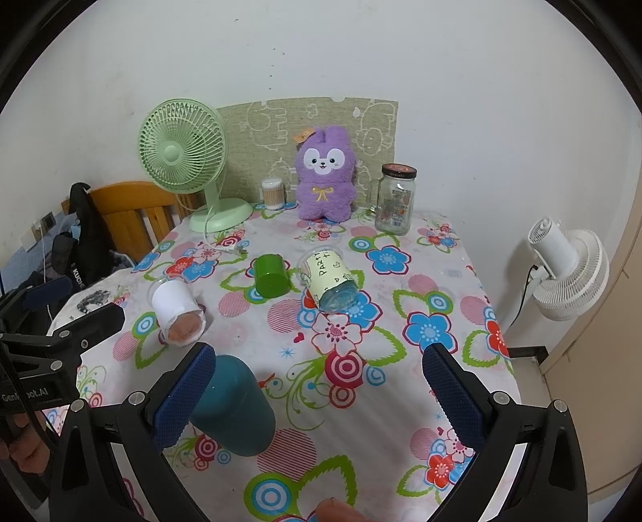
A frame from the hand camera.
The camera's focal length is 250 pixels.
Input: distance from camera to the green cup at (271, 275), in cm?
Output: 34.6
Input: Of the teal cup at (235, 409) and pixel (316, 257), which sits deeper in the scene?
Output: pixel (316, 257)
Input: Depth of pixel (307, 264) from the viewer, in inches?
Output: 13.3
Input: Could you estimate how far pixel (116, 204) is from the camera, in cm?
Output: 68.1
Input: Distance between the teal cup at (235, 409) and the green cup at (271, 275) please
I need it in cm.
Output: 22.4
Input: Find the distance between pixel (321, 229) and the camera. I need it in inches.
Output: 21.0
